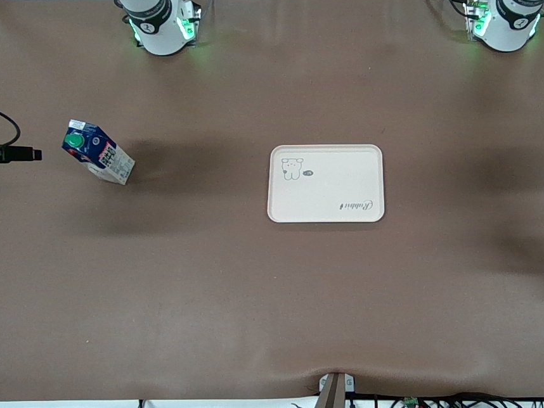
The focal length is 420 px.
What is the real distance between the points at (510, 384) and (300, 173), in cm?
71.3
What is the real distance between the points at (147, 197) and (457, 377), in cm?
89.7
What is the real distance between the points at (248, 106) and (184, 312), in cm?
58.5
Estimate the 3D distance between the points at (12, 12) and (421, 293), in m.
1.540
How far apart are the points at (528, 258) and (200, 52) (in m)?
1.095
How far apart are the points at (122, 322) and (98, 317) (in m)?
0.064
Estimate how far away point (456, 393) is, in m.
0.939
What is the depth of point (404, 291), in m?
1.025
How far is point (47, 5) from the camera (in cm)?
136.4
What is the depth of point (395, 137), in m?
1.169
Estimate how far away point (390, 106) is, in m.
1.207
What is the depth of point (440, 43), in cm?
128.3
